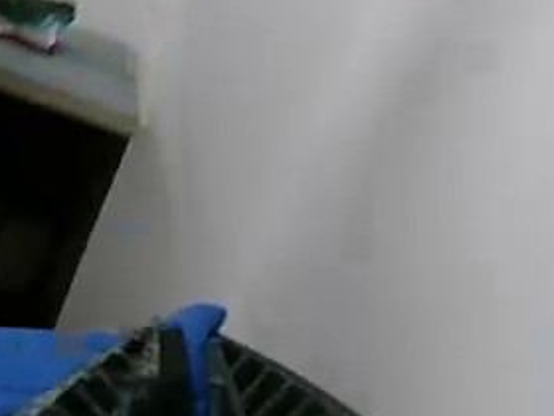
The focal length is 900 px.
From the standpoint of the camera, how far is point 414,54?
0.74 meters

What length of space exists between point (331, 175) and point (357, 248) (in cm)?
9.1

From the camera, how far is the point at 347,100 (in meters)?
0.82

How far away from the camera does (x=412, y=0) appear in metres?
0.76

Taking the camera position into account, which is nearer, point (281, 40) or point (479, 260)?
point (479, 260)

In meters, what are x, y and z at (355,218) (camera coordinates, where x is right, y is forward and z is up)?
(0.066, 0.761, -0.009)

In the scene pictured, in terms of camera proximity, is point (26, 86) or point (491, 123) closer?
point (491, 123)

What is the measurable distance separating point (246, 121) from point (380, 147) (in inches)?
11.21

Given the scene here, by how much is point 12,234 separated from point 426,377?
2.488ft

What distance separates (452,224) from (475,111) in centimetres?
8.4

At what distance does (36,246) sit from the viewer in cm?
124.5

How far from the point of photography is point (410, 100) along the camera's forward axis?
727 mm

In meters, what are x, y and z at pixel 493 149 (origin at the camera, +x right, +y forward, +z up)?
(0.150, 0.626, 0.040)

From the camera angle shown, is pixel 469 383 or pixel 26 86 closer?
pixel 469 383

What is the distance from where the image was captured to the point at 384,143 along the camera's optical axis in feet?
2.44

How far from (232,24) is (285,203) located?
0.32 meters

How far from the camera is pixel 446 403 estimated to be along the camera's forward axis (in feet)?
2.02

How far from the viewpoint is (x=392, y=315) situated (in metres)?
0.69

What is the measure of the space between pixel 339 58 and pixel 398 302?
0.27 meters

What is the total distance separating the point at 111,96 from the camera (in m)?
1.15

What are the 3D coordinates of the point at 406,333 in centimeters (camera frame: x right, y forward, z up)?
(9.7, 67.0, -9.4)
